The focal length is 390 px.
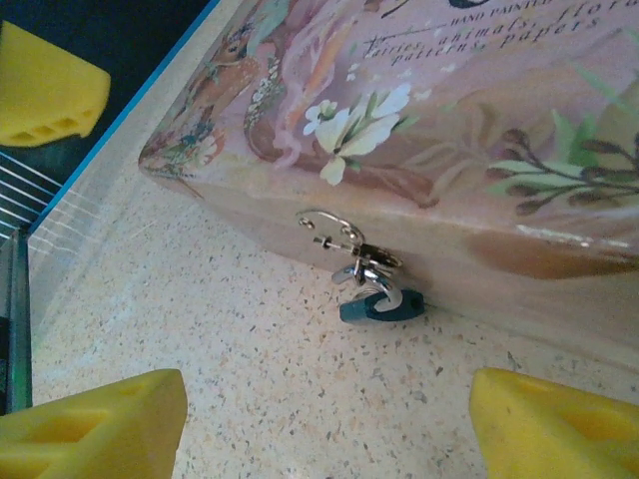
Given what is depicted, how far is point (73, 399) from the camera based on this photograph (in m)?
0.076

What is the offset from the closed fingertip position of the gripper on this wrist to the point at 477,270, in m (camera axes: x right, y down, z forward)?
(0.036, -0.028, -0.001)

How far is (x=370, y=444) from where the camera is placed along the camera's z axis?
5.84 inches

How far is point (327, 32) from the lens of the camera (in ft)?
0.443

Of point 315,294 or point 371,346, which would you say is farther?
point 315,294

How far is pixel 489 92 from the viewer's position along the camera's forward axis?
0.084 metres

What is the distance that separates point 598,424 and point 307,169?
0.281ft

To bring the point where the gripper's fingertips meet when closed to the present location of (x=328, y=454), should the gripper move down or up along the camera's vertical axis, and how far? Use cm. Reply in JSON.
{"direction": "down", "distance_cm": 5.0}

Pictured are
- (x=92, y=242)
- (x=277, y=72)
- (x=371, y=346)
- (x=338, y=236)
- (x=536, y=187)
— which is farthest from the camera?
(x=92, y=242)

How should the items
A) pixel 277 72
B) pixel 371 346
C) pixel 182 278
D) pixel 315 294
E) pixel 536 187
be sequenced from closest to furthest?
pixel 536 187, pixel 277 72, pixel 371 346, pixel 315 294, pixel 182 278

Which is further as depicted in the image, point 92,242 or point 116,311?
point 92,242

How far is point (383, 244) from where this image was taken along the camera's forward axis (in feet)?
0.347

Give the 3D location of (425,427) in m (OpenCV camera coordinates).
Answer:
(0.038, 0.066, 0.140)

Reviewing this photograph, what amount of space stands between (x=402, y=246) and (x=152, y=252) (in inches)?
10.48

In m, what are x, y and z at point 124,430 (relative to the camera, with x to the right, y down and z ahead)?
(-0.035, 0.033, 0.068)

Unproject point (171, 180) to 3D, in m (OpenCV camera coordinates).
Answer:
(-0.059, -0.025, 0.154)

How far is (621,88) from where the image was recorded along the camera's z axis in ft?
0.222

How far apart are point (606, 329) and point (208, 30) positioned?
55.6 cm

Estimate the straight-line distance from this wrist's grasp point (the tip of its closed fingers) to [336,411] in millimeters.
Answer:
78

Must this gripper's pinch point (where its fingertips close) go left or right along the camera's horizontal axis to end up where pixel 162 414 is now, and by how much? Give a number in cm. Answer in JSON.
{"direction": "left", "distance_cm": 3.5}

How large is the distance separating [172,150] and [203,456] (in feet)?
0.482

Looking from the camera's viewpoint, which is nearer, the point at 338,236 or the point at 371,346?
the point at 338,236

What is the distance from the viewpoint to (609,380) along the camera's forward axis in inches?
4.60

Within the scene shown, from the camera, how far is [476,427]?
0.092 meters

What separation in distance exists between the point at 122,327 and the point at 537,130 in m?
0.298

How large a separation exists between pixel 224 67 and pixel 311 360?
0.138 metres

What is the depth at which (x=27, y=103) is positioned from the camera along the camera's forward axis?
0.590 feet
